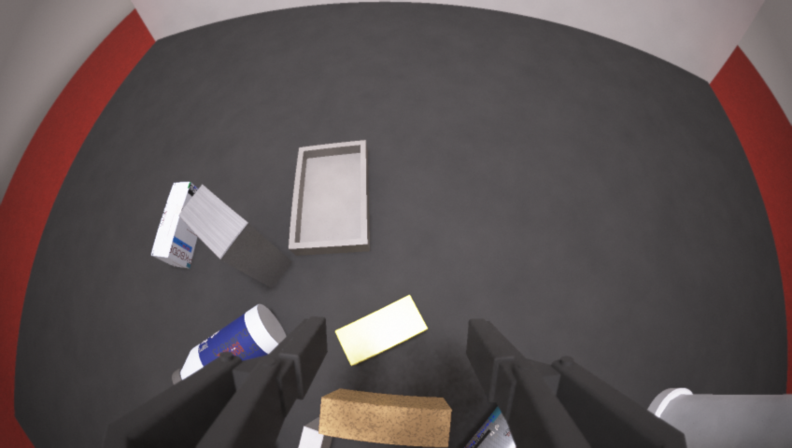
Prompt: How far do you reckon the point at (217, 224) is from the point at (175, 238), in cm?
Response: 12.7 cm

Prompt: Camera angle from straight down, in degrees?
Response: 24 degrees

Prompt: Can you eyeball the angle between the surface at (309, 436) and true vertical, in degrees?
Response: 90 degrees

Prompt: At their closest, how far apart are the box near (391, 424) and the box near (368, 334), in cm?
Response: 2.5 cm

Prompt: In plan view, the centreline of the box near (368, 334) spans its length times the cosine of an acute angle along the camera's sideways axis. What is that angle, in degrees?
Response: 27 degrees

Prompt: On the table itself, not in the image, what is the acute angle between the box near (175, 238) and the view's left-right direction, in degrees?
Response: 87 degrees

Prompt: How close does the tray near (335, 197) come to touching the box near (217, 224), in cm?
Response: 0.7 cm

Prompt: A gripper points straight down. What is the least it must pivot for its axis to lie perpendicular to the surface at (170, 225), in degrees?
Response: 1 degree

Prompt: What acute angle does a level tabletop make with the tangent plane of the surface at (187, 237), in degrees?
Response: 90 degrees

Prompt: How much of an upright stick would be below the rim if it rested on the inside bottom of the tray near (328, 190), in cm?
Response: 1.5 cm

